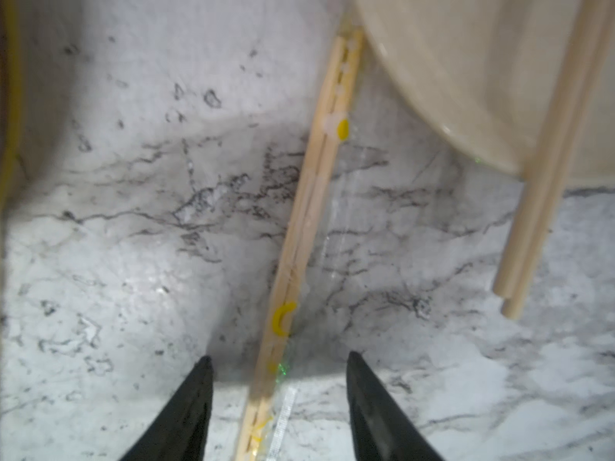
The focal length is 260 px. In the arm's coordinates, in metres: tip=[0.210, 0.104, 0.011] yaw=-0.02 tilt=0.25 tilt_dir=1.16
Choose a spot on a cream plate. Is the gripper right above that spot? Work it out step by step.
Cream plate: at (471, 56)
Where the gripper would land: (281, 360)
Offset right in the image ≈ 0.054 m
Offset up in the image ≈ 0.098 m
Image right, in the arm's axes = (cos(yaw), sin(yaw)) = (cos(-0.02), sin(-0.02)) = (1.000, -0.020)
Image up, in the arm's axes = (-sin(yaw), cos(yaw)) = (0.020, 1.000)
Move = offset right × image right + offset up × image up = 0.054 × (1.000, -0.020) + 0.098 × (0.020, 1.000) = (0.056, 0.097) m
Target = tip + move = (0.210, 0.104) + (0.056, 0.097) = (0.266, 0.201) m
Length of the move = √(0.056² + 0.097²) = 0.112 m
Lined up (within 0.02 m)? 0.112 ≥ 0.02, so no
